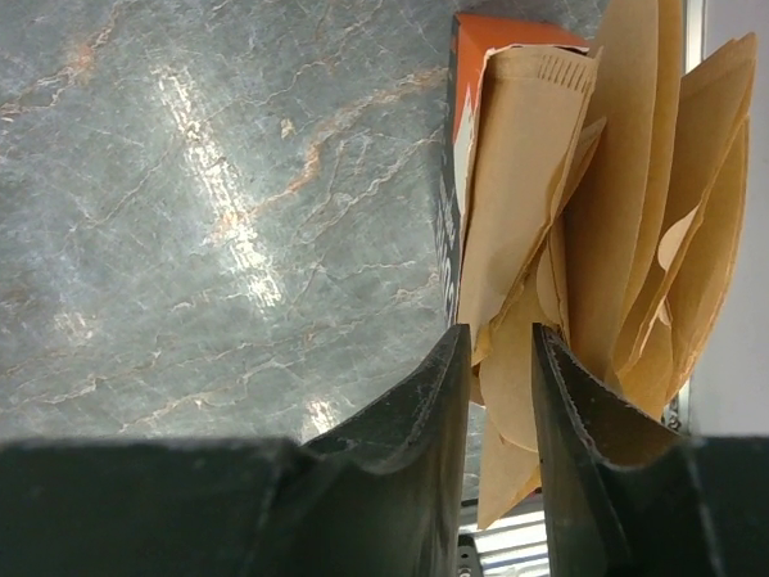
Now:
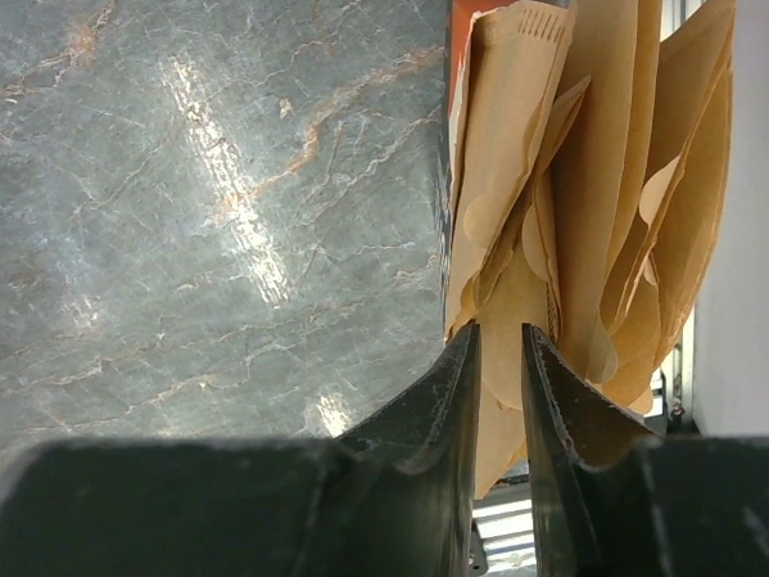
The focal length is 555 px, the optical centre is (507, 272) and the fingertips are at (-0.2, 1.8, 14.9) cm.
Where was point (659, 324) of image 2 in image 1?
[671, 361]
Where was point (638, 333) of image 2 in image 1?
[650, 369]
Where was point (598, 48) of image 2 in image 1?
[615, 92]
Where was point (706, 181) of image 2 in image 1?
[722, 226]
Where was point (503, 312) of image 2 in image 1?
[510, 345]
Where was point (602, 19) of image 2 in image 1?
[620, 65]
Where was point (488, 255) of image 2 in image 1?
[505, 301]
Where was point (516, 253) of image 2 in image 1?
[527, 290]
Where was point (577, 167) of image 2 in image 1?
[589, 209]
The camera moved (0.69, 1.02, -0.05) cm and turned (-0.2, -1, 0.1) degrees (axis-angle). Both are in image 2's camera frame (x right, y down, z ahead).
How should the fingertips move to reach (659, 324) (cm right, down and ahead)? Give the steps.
Same point in image 1: (671, 361)
Lens distortion: small
With the camera's turn undone = (671, 361) rotated by (0.2, 1, -0.1) degrees = (682, 359)
Shift in y = 359 - 324 = 35 px
Pixels from centre = 359 - 272 = 87 px
Depth = (focal length · move down - pixels from centre · move ahead) / shift = (555 · 1.02 - 87 · (-0.05)) / 35 = (566.1 - (-4.35)) / 35 = 570.45 / 35 = 16.3 cm
Right of the camera = (x - centre x) · depth / focal length = (659 - 507) · 16.3 / 555 = 4.5 cm
Down from the camera = (y - centre y) · depth / focal length = (324 - 272) · 16.3 / 555 = 1.5 cm
Offset = (right, down, depth) - fingertips = (4.5, 1.5, 16.3) - (-0.2, 1.8, 14.9) = (4.7, -0.3, 1.4) cm
Would the fingertips close on that exact spot? maybe
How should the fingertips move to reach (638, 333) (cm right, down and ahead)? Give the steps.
Same point in image 1: (650, 369)
Lens distortion: small
With the camera's turn undone = (650, 369) rotated by (0.2, 1, -0.1) degrees = (660, 367)
Shift in y = 367 - 333 = 34 px
Pixels from centre = 367 - 272 = 95 px
Depth = (focal length · move down - pixels from centre · move ahead) / shift = (555 · 1.02 - 95 · (-0.05)) / 34 = (566.1 - (-4.75)) / 34 = 570.85 / 34 = 16.8 cm
Right of the camera = (x - centre x) · depth / focal length = (638 - 507) · 16.8 / 555 = 4.0 cm
Down from the camera = (y - centre y) · depth / focal length = (333 - 272) · 16.8 / 555 = 1.8 cm
Offset = (right, down, depth) - fingertips = (4.0, 1.8, 16.8) - (-0.2, 1.8, 14.9) = (4.2, 0.0, 1.9) cm
Would the fingertips close on that exact spot? maybe
